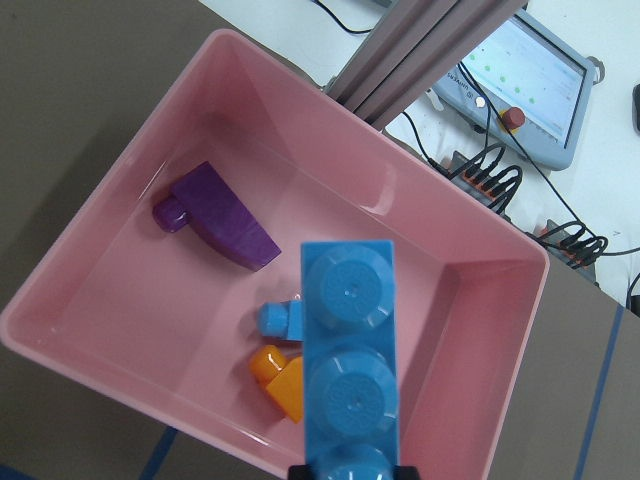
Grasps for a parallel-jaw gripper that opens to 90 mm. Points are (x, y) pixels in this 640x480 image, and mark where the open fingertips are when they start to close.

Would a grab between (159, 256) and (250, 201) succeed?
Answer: Yes

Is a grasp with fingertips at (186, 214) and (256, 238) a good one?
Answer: No

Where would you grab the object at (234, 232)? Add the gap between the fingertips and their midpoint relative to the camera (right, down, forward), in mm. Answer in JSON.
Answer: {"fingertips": [[193, 249], [248, 206]], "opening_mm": 60, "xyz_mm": [-82, -13, 386]}

